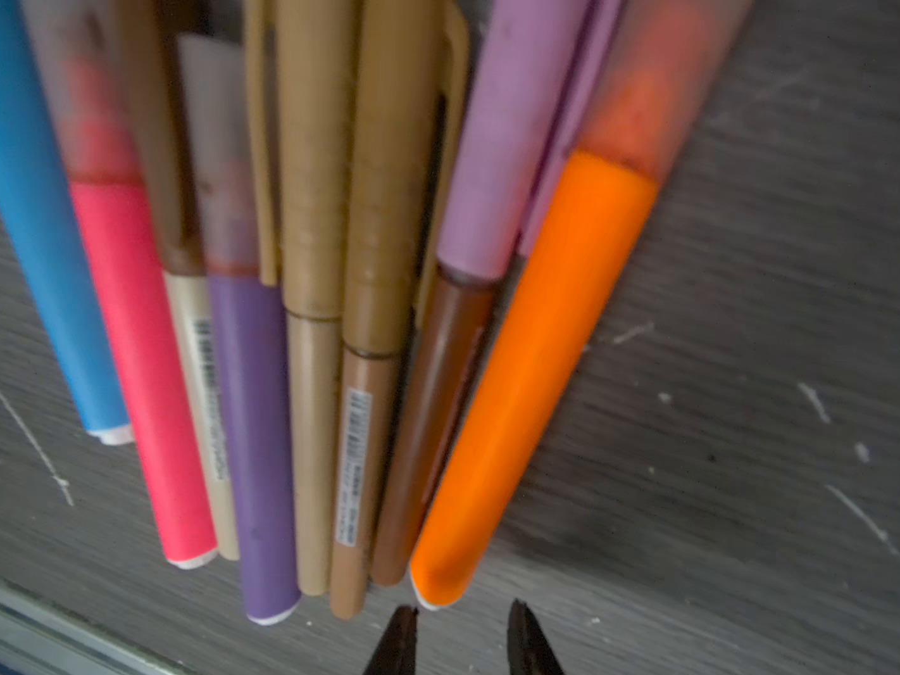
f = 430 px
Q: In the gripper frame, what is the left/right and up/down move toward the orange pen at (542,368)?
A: right 14 millimeters / up 57 millimeters
